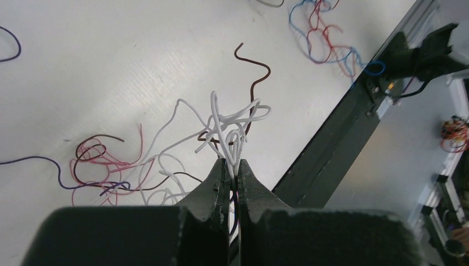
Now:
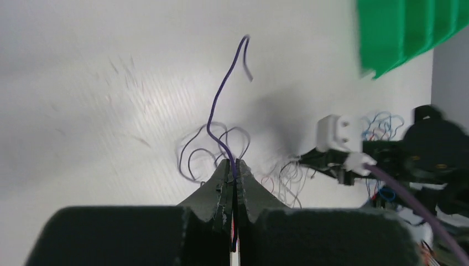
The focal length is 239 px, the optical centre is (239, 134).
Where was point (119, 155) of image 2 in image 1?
out of view
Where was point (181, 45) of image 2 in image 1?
out of view
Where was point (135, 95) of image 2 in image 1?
out of view
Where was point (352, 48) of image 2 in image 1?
out of view
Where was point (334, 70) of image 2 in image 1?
out of view
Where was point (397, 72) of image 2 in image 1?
out of view
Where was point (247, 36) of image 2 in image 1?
out of view
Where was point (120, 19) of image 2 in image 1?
out of view
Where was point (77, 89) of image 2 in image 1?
out of view
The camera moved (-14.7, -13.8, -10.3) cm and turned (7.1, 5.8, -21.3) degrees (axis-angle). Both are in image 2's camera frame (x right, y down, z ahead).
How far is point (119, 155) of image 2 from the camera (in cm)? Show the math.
In image 1: out of view, so can't triangulate
Depth by eye ≈ 29.1 cm
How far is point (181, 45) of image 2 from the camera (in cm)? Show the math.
In image 1: out of view, so can't triangulate
Depth by eye ≈ 30.9 cm
